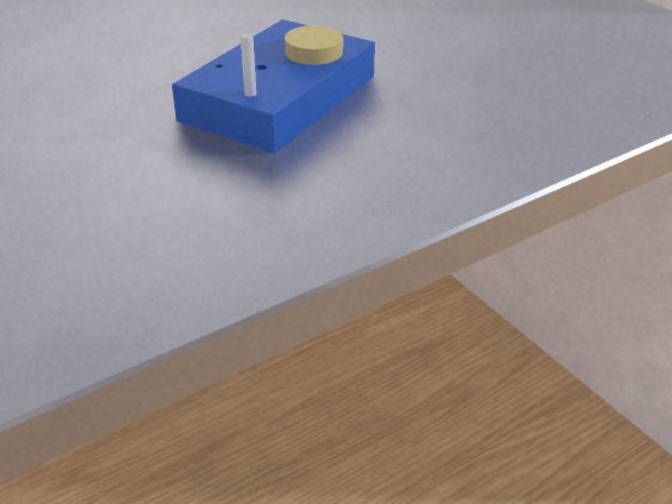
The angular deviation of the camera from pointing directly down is 52 deg.
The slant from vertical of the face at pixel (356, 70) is 0 deg.
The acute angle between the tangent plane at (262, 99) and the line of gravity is 89 deg.
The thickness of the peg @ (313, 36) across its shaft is 0.04 m.
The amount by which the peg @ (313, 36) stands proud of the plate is 0.01 m.
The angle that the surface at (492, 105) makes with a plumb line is 90 deg.
